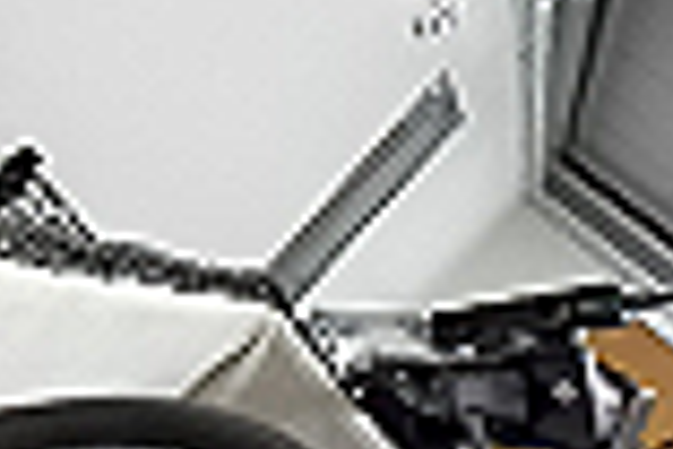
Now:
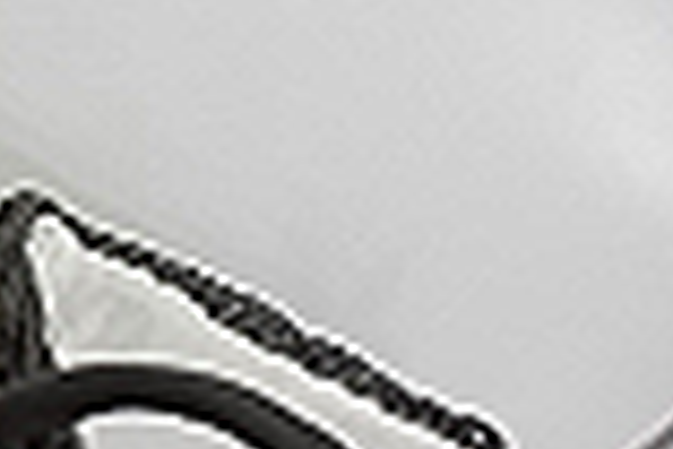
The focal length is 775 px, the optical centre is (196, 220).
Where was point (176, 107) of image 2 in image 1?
out of view
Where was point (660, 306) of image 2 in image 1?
[333, 17]
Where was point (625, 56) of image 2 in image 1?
out of view
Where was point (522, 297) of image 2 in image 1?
out of view
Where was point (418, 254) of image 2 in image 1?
out of view
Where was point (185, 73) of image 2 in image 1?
out of view
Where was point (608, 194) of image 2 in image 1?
out of view
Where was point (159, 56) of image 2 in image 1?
out of view
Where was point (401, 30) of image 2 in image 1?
out of view
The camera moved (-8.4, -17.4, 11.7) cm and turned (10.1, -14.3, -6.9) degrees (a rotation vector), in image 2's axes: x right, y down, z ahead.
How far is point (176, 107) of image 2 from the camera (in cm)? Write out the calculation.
Match in image 1: out of view, so can't triangulate
Estimated depth ≈ 43.1 cm
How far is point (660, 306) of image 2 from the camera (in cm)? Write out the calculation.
Match in image 1: (333, 17)
Lens distortion: small
With the camera's turn undone = (333, 17) rotated by (-10.1, 14.3, 6.9) degrees = (556, 178)
Parallax in y = 178 - 306 = -128 px
Pixels from centre = 178 - 220 = -42 px
Depth = (focal length * move down - pixels from centre * move ahead) / parallax = (775 * (-17.4) - (-42) * 11.7) / (-128) = (-13485 - (-491.4)) / (-128) = -12993.6 / (-128) = 101.5 cm
